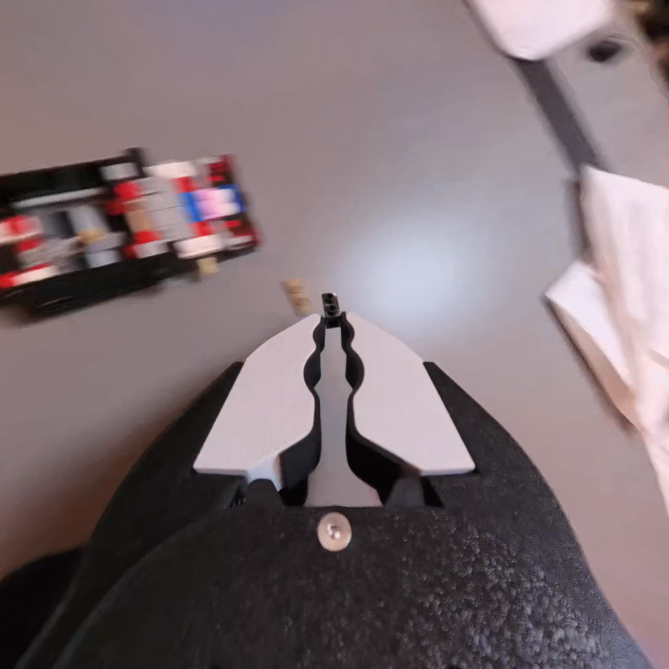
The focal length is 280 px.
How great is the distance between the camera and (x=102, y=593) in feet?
0.149

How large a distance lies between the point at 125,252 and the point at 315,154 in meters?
0.127

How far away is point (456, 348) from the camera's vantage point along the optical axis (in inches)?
7.87

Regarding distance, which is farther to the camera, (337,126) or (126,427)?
(337,126)

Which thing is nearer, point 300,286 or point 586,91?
point 300,286

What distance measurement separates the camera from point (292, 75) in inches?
7.29

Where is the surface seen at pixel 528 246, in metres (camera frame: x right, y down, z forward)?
(0.157, -0.072, 0.228)

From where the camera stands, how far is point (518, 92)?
24.1 centimetres

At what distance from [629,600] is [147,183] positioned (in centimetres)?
43.3

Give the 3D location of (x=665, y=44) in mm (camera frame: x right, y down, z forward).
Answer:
(1737, -1525, 1474)

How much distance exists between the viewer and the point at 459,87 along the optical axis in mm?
223

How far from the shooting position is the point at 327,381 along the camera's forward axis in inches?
6.78

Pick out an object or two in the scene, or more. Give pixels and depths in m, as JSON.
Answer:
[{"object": "chassis", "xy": [119, 224], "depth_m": 0.141}]

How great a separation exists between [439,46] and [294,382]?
293mm

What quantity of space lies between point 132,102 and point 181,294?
11.2cm

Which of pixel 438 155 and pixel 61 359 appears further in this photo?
pixel 438 155

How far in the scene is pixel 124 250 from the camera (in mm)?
141

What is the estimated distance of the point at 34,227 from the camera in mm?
129
